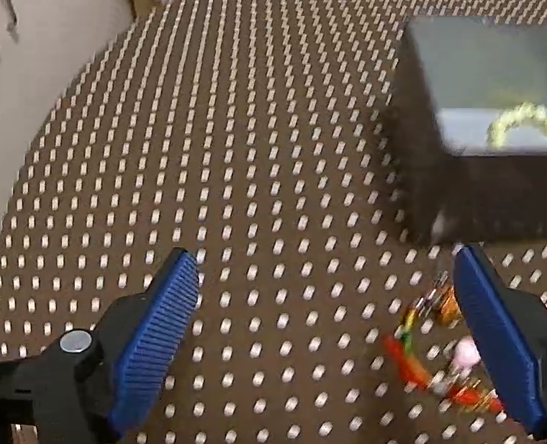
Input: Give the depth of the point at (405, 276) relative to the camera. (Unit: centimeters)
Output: Roughly 19.2 cm from the viewpoint.
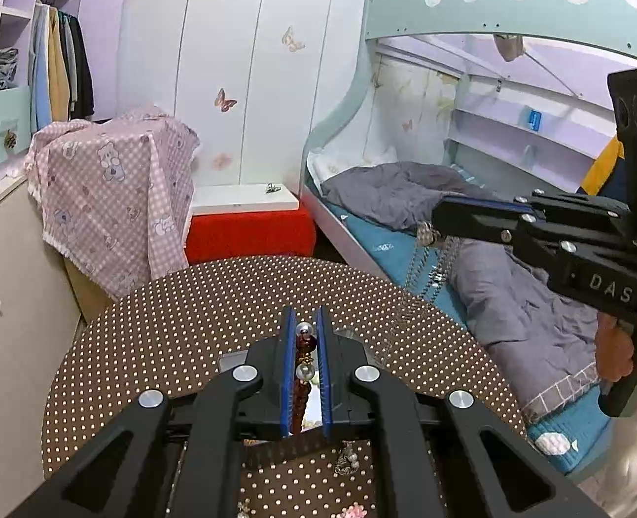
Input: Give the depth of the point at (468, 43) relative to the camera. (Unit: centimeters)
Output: Roughly 164.6 cm from the viewpoint.
